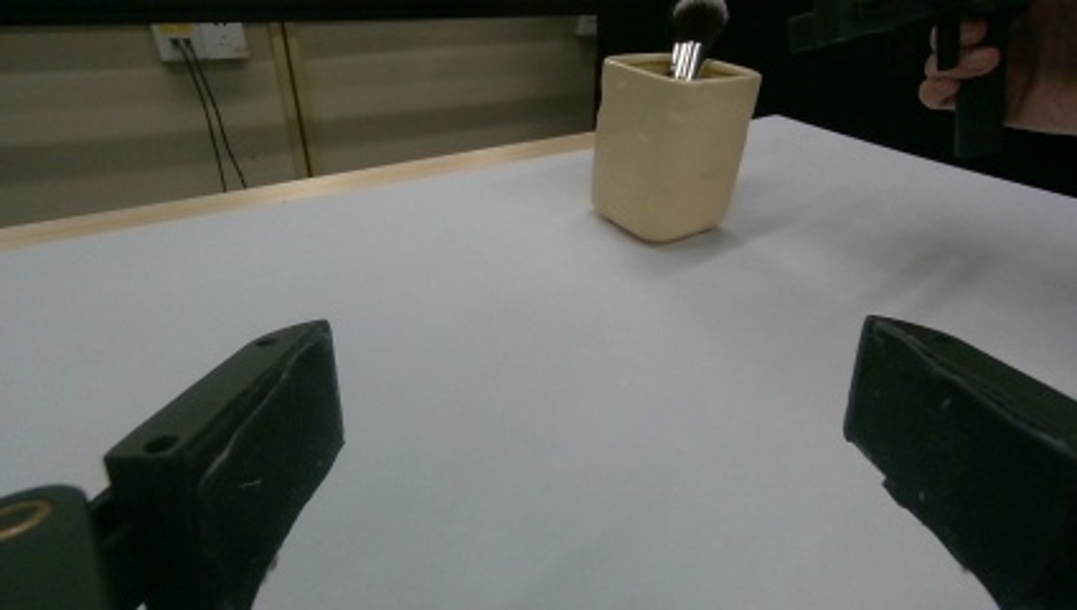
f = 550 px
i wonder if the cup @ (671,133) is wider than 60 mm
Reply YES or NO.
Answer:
YES
